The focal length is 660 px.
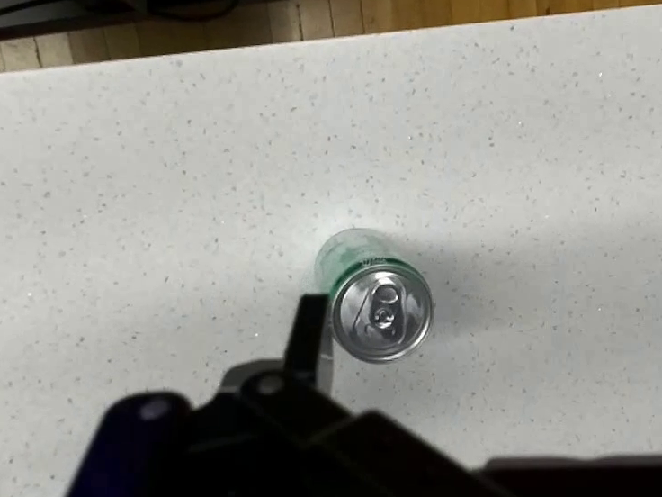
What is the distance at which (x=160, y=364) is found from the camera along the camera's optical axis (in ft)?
1.421

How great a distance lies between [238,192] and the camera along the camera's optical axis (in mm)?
416

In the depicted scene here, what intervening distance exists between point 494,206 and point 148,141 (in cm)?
22.4

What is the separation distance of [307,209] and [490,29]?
0.537ft

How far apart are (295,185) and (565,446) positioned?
27.8 cm

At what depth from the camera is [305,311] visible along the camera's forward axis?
0.479 feet

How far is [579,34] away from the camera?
1.380 ft

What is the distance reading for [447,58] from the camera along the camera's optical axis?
0.414 metres

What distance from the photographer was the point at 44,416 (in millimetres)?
432

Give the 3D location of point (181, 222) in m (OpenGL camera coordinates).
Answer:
(-0.092, 0.016, -0.416)

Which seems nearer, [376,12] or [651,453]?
[651,453]

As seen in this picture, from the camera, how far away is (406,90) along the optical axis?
41.5 cm

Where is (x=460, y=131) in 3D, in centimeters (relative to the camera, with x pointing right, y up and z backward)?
(8.4, 7.6, -42.5)

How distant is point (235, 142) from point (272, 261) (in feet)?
0.256

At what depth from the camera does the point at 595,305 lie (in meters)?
0.461

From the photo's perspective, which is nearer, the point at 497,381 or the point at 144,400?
the point at 144,400

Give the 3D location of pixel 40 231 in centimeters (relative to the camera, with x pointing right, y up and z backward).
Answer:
(-17.2, 1.0, -40.8)

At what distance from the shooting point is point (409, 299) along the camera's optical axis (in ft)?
1.129

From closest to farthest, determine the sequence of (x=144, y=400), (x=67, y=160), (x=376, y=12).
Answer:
(x=144, y=400)
(x=67, y=160)
(x=376, y=12)

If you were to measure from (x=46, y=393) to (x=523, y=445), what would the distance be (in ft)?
1.075

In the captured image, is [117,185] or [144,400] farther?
[117,185]

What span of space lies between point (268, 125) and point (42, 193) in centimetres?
13.8

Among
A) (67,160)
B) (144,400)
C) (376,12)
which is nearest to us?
(144,400)
